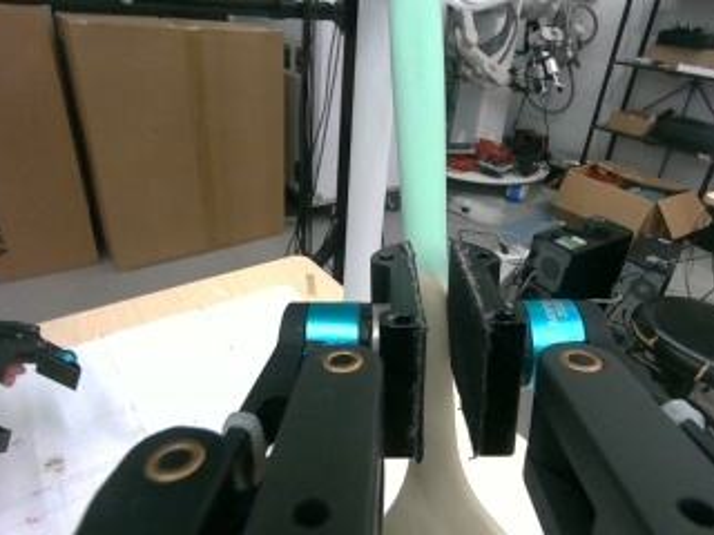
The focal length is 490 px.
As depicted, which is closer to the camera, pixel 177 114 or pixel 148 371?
pixel 148 371

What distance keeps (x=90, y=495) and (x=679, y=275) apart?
2.497 m

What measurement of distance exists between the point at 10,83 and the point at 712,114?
10.603 ft

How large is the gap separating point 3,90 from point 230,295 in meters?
1.399

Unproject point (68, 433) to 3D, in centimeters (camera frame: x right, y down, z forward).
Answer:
(-29.0, 16.7, 50.0)

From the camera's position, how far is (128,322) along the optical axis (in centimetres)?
69.1

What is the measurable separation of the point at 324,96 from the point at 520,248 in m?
1.134

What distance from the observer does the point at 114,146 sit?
5.787 ft

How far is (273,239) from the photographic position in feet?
7.644

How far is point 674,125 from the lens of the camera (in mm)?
2456

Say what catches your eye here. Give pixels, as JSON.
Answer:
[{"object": "mint-green stick", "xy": [420, 134]}]

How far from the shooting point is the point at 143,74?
1.713 metres

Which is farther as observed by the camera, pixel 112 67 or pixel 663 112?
pixel 663 112

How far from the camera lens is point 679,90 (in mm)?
2658

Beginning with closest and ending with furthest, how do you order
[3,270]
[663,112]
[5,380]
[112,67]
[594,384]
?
1. [594,384]
2. [5,380]
3. [112,67]
4. [3,270]
5. [663,112]

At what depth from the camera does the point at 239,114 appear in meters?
1.979

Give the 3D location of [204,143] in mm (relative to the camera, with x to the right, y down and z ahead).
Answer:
(-602, -491, 1947)

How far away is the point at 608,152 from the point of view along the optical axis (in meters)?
3.038
